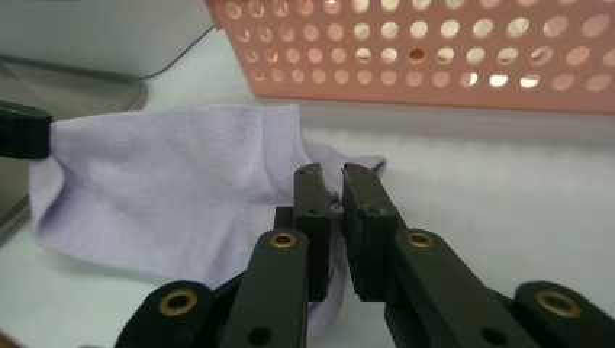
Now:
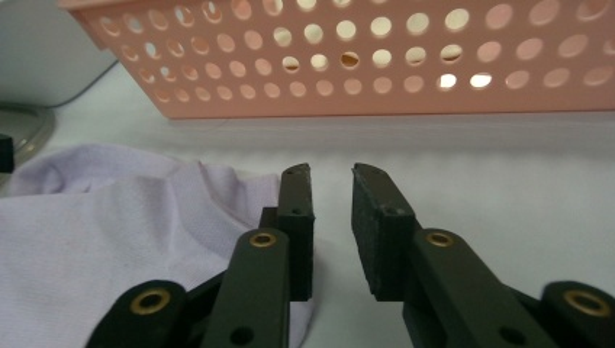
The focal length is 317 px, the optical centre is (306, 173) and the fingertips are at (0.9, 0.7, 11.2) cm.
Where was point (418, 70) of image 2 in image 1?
[475, 68]
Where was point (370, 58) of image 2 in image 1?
[435, 55]
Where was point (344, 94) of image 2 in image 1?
[404, 85]
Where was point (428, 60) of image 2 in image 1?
[486, 60]
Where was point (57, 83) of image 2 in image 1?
[151, 57]
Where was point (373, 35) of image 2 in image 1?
[442, 35]
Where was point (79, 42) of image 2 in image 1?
[174, 18]
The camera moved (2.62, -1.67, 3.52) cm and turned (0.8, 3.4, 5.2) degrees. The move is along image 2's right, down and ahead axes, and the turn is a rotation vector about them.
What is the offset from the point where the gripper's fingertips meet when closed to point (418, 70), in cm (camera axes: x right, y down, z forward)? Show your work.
Match in image 1: (475, 68)
Lens distortion: small
With the camera's turn undone = (475, 68) rotated by (-0.8, -3.4, -5.2) degrees = (441, 62)
Parallax in x = 441 - 418 = 23 px
Pixels from centre = 441 - 306 = 135 px
Depth = (focal length · move right - pixels from centre · move ahead) / parallax = (317 · 2.62 - 135 · 3.52) / 23 = (830.54 - 475.2) / 23 = 355.34 / 23 = 15.4 cm
Right of the camera = (x - centre x) · depth / focal length = (418 - 306) · 15.4 / 317 = 5.4 cm
Down from the camera = (y - centre y) · depth / focal length = (70 - 173) · 15.4 / 317 = -5.0 cm
Offset = (right, down, depth) - fingertips = (5.4, -5.0, 15.4) - (0.9, 0.7, 11.2) = (4.5, -5.7, 4.2) cm
Is that point where the fingertips would close? no
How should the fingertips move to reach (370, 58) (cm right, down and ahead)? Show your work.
Match in image 1: (435, 55)
Lens distortion: small
With the camera's turn undone = (435, 55) rotated by (-0.8, -3.4, -5.2) degrees = (402, 52)
Parallax in x = 402 - 370 = 32 px
Pixels from centre = 402 - 306 = 96 px
Depth = (focal length · move right - pixels from centre · move ahead) / parallax = (317 · 2.62 - 96 · 3.52) / 32 = (830.54 - 337.92) / 32 = 492.62 / 32 = 15.4 cm
Right of the camera = (x - centre x) · depth / focal length = (370 - 306) · 15.4 / 317 = 3.1 cm
Down from the camera = (y - centre y) · depth / focal length = (58 - 173) · 15.4 / 317 = -5.6 cm
Offset = (right, down, depth) - fingertips = (3.1, -5.6, 15.4) - (0.9, 0.7, 11.2) = (2.2, -6.3, 4.2) cm
Is that point where the fingertips would close? no
